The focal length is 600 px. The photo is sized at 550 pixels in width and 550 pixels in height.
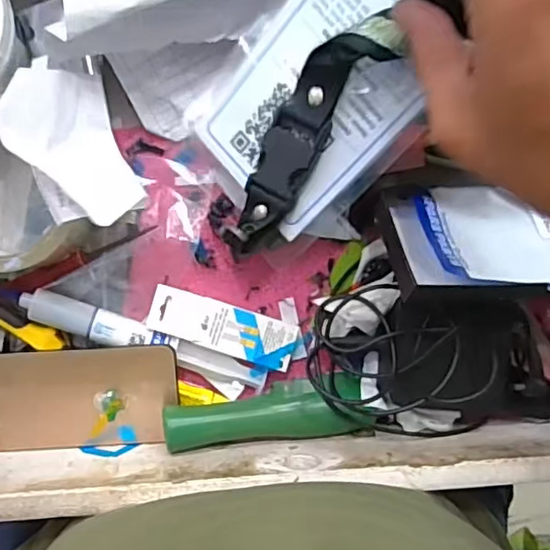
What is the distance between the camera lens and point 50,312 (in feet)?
1.198

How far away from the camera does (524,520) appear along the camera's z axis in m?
1.109

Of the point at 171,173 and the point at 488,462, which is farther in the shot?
the point at 171,173

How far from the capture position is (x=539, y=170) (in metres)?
0.226

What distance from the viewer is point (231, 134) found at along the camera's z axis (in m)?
0.373

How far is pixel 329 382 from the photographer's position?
0.376 meters

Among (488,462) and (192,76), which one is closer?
(488,462)

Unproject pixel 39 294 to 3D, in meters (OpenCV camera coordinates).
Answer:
(-0.147, 0.014, 0.366)

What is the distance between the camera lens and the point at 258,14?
35.3cm

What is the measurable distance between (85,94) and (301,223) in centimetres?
14.0

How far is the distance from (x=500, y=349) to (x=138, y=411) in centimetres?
23.6

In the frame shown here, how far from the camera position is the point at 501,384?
1.240 ft

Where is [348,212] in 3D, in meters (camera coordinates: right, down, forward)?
(0.045, -0.037, 0.390)

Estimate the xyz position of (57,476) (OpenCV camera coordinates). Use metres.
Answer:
(-0.128, 0.119, 0.333)

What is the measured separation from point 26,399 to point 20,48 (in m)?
0.211

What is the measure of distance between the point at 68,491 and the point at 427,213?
0.833 ft

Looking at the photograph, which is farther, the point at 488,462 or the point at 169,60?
the point at 169,60

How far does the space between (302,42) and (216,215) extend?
4.23 inches

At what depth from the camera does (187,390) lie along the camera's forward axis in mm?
383

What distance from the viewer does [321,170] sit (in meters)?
0.354

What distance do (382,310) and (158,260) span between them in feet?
0.476
